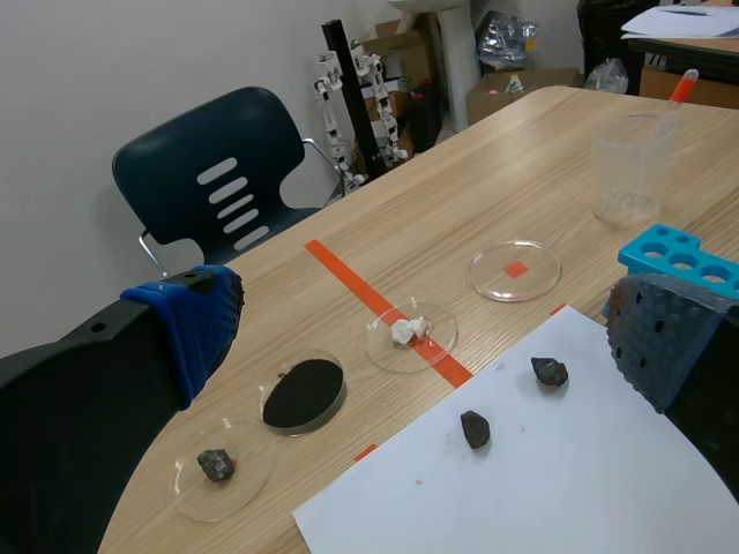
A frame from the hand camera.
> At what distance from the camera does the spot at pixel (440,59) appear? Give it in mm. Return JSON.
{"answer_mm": 2381}
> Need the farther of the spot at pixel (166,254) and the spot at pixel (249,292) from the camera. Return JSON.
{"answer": "spot at pixel (166,254)"}
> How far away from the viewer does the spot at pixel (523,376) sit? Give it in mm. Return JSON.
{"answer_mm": 380}
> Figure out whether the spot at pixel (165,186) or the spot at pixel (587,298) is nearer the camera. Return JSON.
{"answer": "spot at pixel (587,298)"}
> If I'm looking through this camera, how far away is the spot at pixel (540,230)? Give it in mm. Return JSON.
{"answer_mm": 522}
